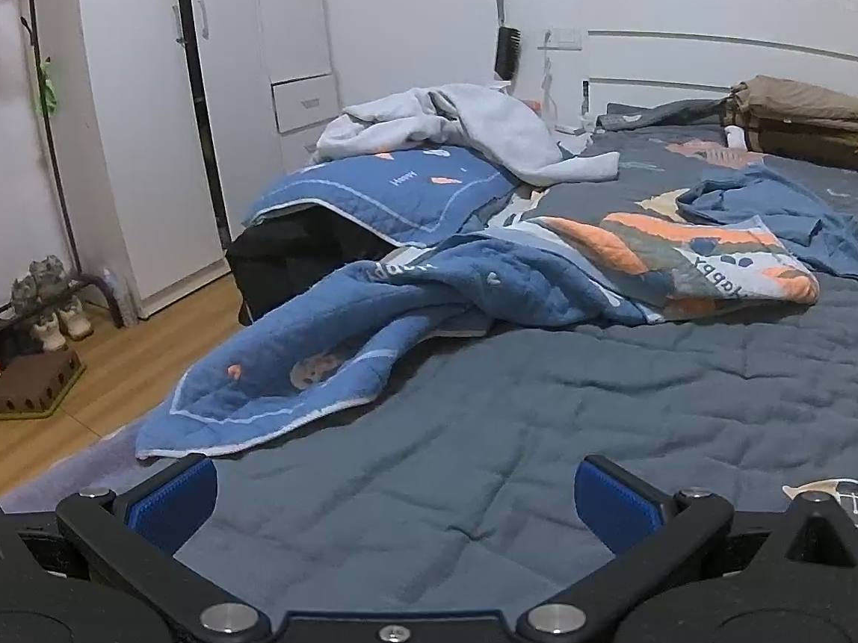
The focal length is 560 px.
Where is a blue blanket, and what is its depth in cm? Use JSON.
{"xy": [415, 199], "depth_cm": 86.8}
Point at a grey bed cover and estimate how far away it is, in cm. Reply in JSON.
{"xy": [431, 499], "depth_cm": 33.4}
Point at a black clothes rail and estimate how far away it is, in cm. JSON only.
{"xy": [33, 23], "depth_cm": 132.3}
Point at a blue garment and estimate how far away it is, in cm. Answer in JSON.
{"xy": [826, 239], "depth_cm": 59.3}
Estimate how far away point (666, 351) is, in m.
0.455
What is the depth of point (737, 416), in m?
0.363
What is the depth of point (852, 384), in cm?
36.4
